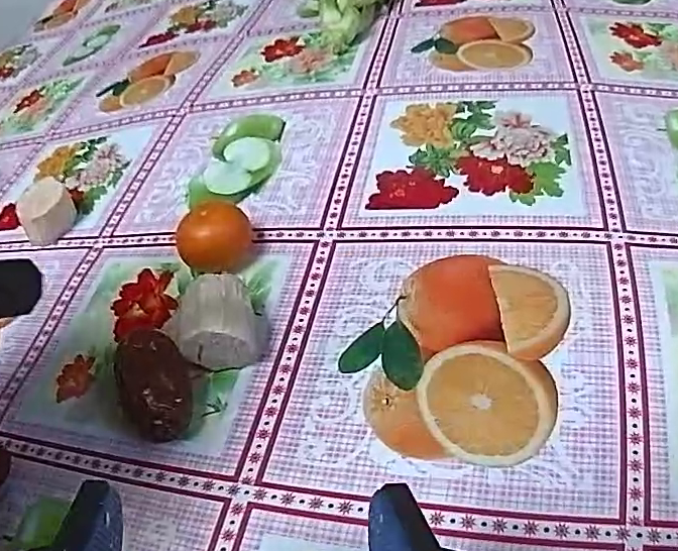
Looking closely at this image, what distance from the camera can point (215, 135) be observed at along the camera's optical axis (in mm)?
357

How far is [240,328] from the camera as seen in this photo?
0.721ft

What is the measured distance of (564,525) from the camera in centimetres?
16.4

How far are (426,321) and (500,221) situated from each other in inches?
2.44

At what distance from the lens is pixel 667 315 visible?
0.206 meters

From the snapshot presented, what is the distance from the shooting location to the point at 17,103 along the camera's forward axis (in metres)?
0.510

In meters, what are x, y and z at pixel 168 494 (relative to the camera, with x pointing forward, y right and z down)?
(0.195, -0.056, 0.074)

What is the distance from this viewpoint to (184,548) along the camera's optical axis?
0.589ft

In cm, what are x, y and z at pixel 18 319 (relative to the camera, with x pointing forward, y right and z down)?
(27.9, -15.8, 2.0)

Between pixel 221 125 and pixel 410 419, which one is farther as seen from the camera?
pixel 221 125

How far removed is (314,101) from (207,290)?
0.175 meters

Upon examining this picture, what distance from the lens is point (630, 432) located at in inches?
7.07

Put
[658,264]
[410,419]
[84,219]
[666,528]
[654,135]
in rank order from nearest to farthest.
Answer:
[666,528]
[410,419]
[658,264]
[654,135]
[84,219]

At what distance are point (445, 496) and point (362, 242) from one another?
12.1 cm

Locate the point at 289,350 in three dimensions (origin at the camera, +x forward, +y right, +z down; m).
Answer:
(0.231, -0.019, 0.028)

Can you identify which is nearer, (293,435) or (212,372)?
(293,435)

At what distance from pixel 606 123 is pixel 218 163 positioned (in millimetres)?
208

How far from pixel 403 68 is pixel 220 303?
0.219m

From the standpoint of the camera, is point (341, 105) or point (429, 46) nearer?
point (341, 105)

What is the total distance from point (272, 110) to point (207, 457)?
227 mm

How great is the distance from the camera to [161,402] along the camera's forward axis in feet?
0.664

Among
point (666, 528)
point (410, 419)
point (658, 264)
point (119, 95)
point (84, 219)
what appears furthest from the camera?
point (119, 95)

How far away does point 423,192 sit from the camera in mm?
281
